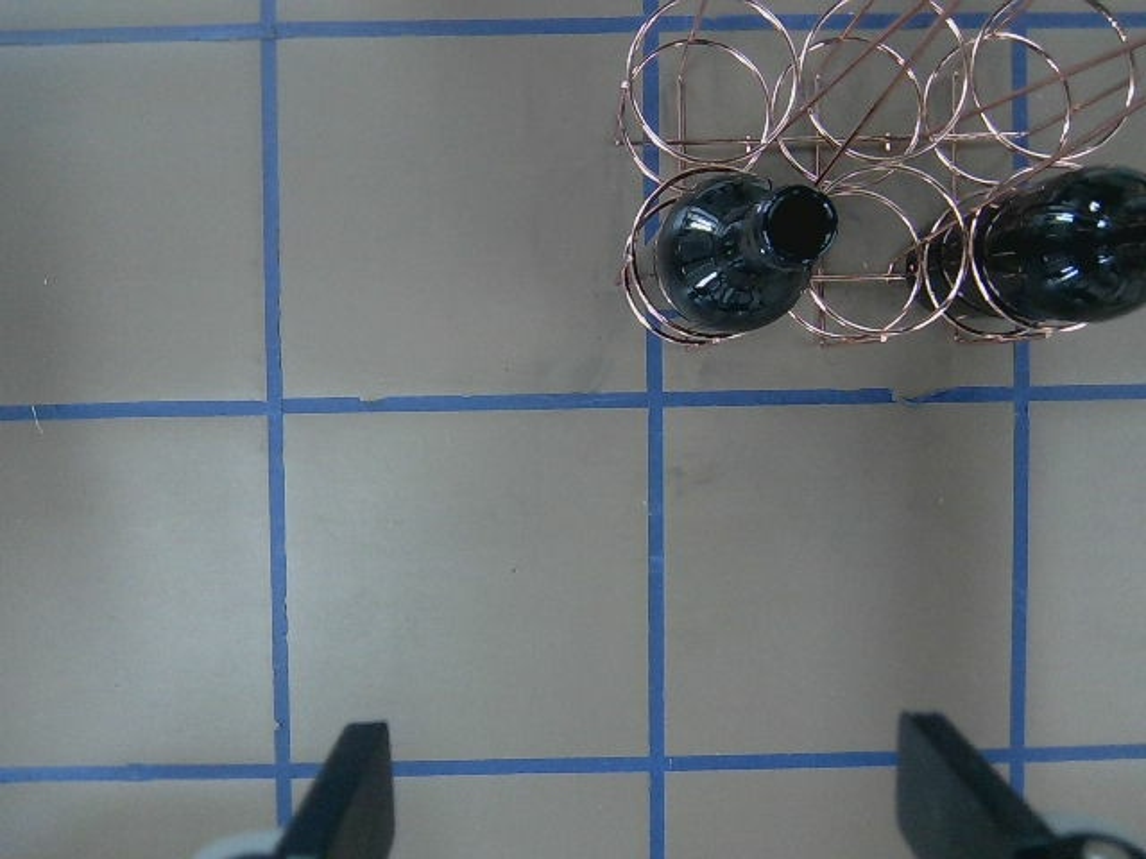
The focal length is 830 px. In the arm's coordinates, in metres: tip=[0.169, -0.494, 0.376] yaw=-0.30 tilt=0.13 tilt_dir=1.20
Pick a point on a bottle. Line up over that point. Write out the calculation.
Bottle: at (761, 222)
Where the gripper would land: (593, 532)
Offset right in the picture: about 0.054 m
Offset up in the picture: about 0.129 m
Picture right, in the arm's axes = (cos(yaw), sin(yaw)) = (cos(-0.30), sin(-0.30)) = (0.955, -0.296)
Picture up, in the arm's axes = (-sin(yaw), cos(yaw)) = (0.296, 0.955)
Move = offset right * picture right + offset up * picture up = 0.054 * (0.955, -0.296) + 0.129 * (0.296, 0.955) = (0.090, 0.107) m
Target = tip + move = (0.169, -0.494) + (0.090, 0.107) = (0.259, -0.387) m
Length of the move = sqrt(0.090^2 + 0.107^2) = 0.140 m
Lined up before the move (within 0.02 m)? 0.140 >= 0.02, so no
